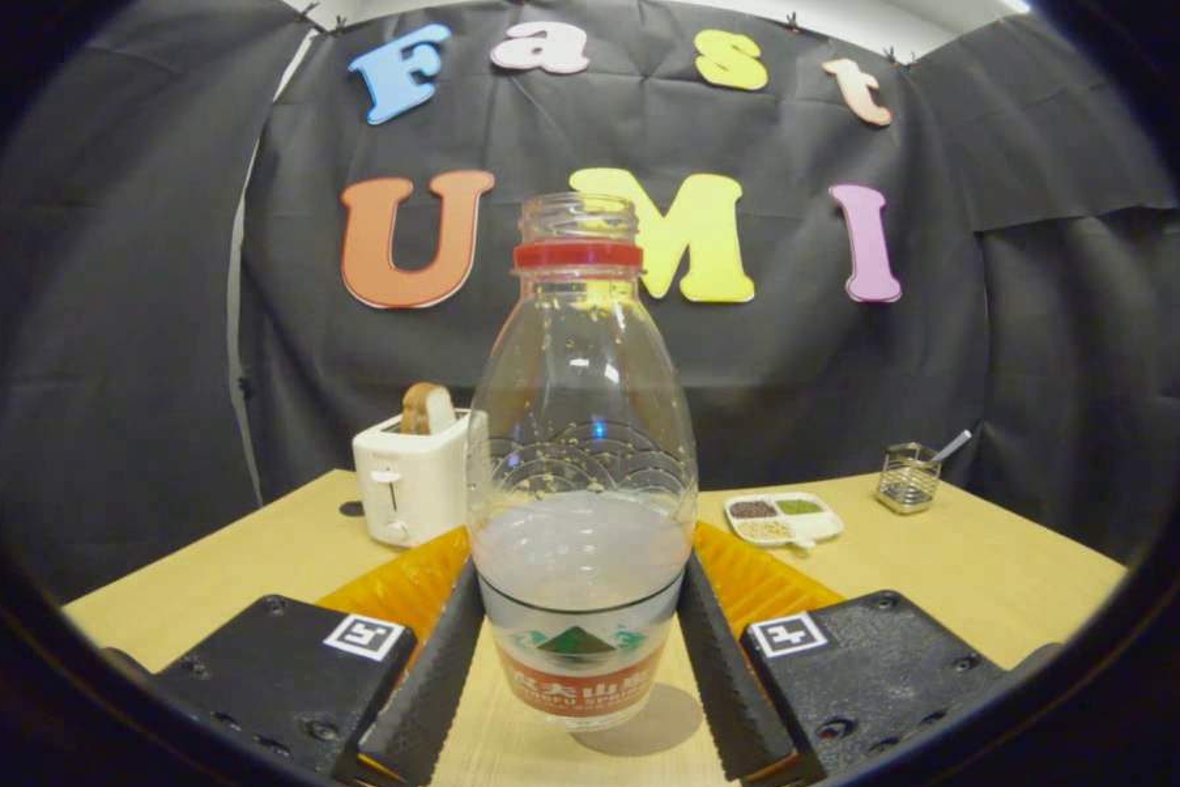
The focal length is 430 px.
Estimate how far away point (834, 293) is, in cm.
70.5
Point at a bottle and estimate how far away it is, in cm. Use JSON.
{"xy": [580, 434], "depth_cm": 9.2}
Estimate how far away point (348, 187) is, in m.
0.701
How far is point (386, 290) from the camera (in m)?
0.700
